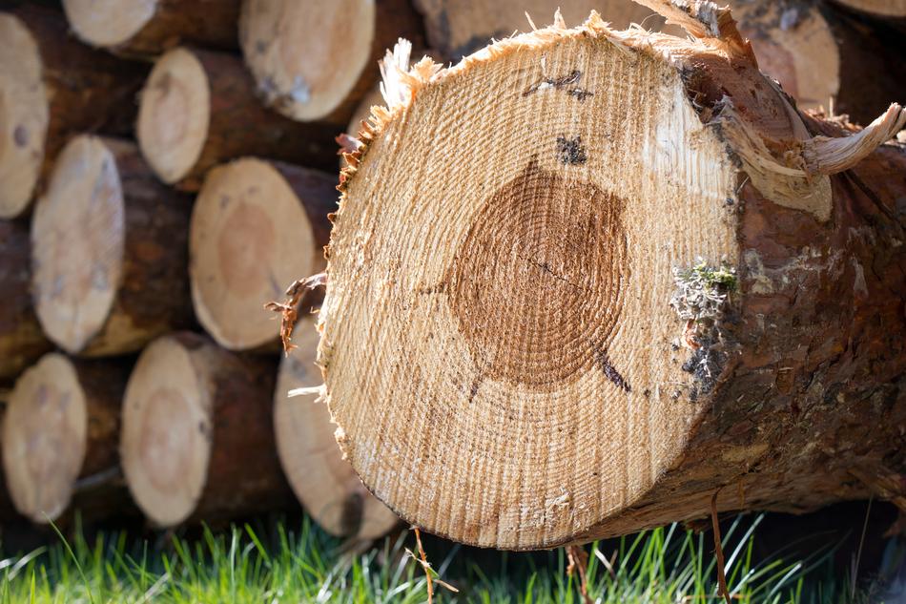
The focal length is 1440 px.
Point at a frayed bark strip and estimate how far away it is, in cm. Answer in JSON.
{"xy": [293, 306], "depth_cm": 91.8}
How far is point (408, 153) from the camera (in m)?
0.844
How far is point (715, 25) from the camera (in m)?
0.774
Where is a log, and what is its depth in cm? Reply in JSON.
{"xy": [108, 252], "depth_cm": 142.0}
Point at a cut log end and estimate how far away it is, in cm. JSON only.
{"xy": [522, 291], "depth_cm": 79.5}
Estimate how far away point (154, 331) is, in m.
1.456
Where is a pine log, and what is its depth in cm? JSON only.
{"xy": [319, 450], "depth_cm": 129.4}
